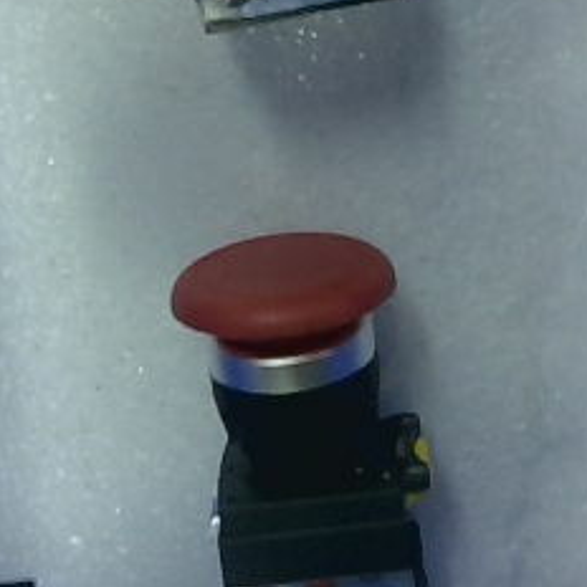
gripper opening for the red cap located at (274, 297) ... 36 mm
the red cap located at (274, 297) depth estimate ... 191 mm
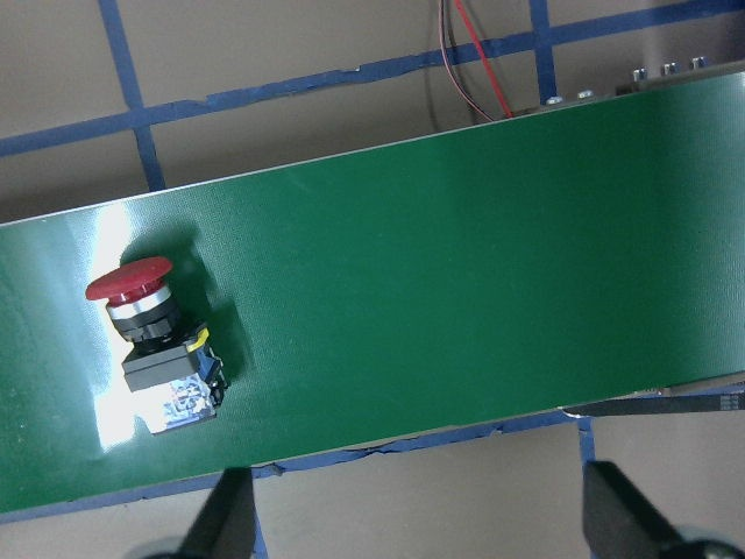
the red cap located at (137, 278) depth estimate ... 243 mm
